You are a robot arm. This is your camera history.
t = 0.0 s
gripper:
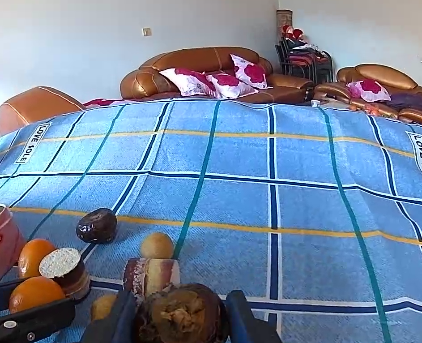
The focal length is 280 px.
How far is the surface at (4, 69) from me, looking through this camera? Approximately 1674 mm
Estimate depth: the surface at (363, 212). Approximately 243 mm
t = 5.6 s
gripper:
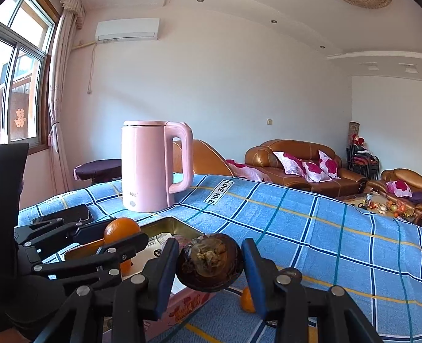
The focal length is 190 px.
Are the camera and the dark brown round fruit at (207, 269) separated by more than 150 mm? No
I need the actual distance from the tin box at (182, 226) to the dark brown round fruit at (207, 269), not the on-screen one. Approximately 217 mm
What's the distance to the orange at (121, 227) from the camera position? Approximately 158 mm
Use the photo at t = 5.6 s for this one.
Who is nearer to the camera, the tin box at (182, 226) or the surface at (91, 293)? The surface at (91, 293)
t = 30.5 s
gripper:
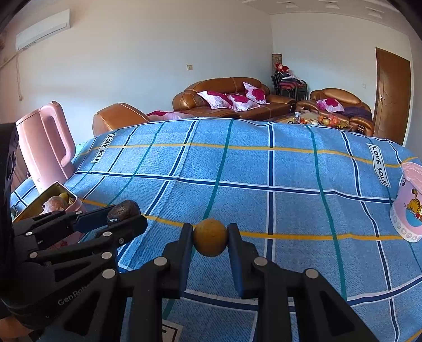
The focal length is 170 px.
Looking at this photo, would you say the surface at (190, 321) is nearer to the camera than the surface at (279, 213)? Yes
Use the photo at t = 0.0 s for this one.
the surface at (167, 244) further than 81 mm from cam Yes
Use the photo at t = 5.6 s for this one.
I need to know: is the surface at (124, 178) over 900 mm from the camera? No
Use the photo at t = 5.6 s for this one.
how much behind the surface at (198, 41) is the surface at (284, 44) Approximately 409 mm
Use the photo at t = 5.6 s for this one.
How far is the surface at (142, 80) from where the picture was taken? Approximately 2037 mm
